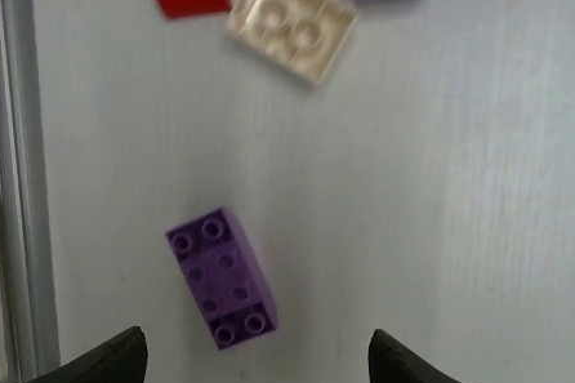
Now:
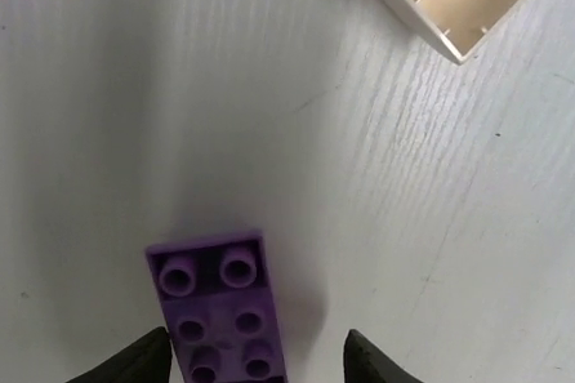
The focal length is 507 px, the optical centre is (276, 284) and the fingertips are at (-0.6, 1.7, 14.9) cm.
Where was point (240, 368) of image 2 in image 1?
[230, 295]
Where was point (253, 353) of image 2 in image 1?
[234, 283]
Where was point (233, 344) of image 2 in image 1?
[221, 279]
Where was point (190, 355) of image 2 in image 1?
[198, 291]
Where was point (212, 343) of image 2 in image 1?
[209, 281]
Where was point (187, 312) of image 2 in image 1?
[191, 263]
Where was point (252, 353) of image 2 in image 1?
[233, 283]
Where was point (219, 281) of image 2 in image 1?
[203, 238]
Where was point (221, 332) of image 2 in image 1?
[212, 272]
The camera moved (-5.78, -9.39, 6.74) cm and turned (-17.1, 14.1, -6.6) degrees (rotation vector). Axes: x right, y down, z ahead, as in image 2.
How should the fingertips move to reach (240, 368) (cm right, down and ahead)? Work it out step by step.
In image 1: (230, 295)
Lens distortion: small
Without the rotation = (230, 295) rotated by (17.1, -14.1, 6.6) degrees = (101, 122)
Parallax in y = 122 − 368 = -246 px
Pixels from centre = 122 − 284 = -162 px
Depth = (focal length × move down − pixels from centre × move ahead) ÷ parallax = (507 × (-9.39) − (-162) × 6.74) ÷ (-246) = (-4760.73 − (-1091.88)) ÷ (-246) = -3668.85 ÷ (-246) = 14.9 cm
Right of the camera = (x − centre x) × depth ÷ focal length = (240 − 276) × 14.9 ÷ 507 = -1.1 cm
Down from the camera = (y − centre y) × depth ÷ focal length = (368 − 284) × 14.9 ÷ 507 = 2.5 cm
From the fingertips = (right, down, depth) − fingertips = (-1.1, 2.5, 14.9) − (-0.6, 1.7, 14.9) = (-0.5, 0.8, 0.0) cm
Would the fingertips close on that exact spot? yes
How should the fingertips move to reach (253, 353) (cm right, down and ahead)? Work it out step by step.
In image 1: (234, 283)
Lens distortion: small
Without the rotation = (234, 283) rotated by (17.1, -14.1, 6.6) degrees = (107, 109)
Parallax in y = 109 − 353 = -244 px
Pixels from centre = 109 − 284 = -175 px
Depth = (focal length × move down − pixels from centre × move ahead) ÷ parallax = (507 × (-9.39) − (-175) × 6.74) ÷ (-244) = (-4760.73 − (-1179.5)) ÷ (-244) = -3581.23 ÷ (-244) = 14.7 cm
Right of the camera = (x − centre x) × depth ÷ focal length = (253 − 276) × 14.7 ÷ 507 = -0.7 cm
Down from the camera = (y − centre y) × depth ÷ focal length = (353 − 284) × 14.7 ÷ 507 = 2.0 cm
From the fingertips = (right, down, depth) − fingertips = (-0.7, 2.0, 14.7) − (-0.6, 1.7, 14.9) = (-0.1, 0.3, -0.2) cm
Would the fingertips close on that exact spot? yes
